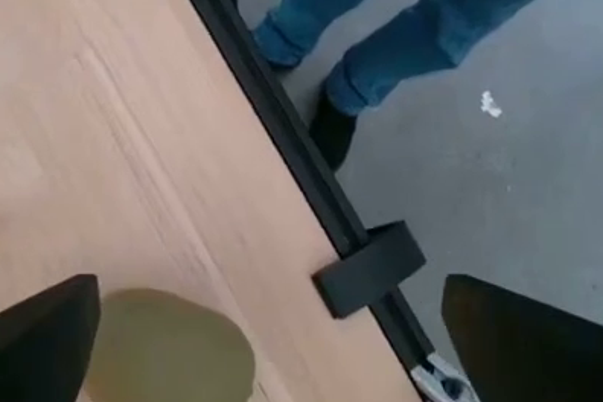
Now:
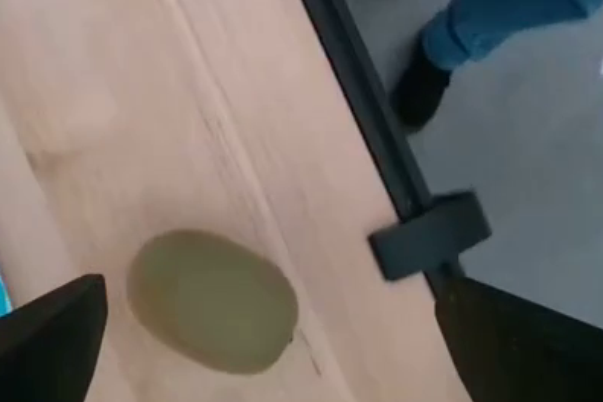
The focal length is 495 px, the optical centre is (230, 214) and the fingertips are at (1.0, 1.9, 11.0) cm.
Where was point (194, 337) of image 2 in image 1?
out of view
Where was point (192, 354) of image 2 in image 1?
out of view
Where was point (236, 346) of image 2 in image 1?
out of view
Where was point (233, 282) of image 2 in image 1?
[187, 338]
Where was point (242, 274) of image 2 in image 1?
[195, 329]
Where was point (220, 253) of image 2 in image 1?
[169, 310]
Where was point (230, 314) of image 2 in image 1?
[188, 373]
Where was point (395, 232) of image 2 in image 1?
[337, 268]
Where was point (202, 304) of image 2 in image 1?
[157, 367]
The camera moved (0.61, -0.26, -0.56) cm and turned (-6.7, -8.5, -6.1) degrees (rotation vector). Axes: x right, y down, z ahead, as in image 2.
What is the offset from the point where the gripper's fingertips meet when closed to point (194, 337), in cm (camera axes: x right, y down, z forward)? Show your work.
Same point in image 1: out of view, so can't triangulate
Depth by eye ≈ 18.0 cm
Right of the camera = (x − centre x) × depth / focal length = (194 − 230) × 18.0 / 495 = -1.3 cm
Down from the camera = (y − centre y) × depth / focal length = (337 − 214) × 18.0 / 495 = 4.5 cm
From the fingertips = (right, down, depth) − fingertips = (-1.3, 4.5, 18.0) − (1.0, 1.9, 11.0) = (-2.3, 2.6, 7.0) cm
Would the fingertips close on that exact spot? no
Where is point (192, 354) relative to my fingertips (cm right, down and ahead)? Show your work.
Same point in image 1: out of view, so can't triangulate
Depth by eye ≈ 18.5 cm
Right of the camera = (x − centre x) × depth / focal length = (192 − 230) × 18.5 / 495 = -1.4 cm
Down from the camera = (y − centre y) × depth / focal length = (354 − 214) × 18.5 / 495 = 5.2 cm
From the fingertips = (right, down, depth) − fingertips = (-1.4, 5.2, 18.5) − (1.0, 1.9, 11.0) = (-2.4, 3.3, 7.5) cm
Would the fingertips close on that exact spot? no
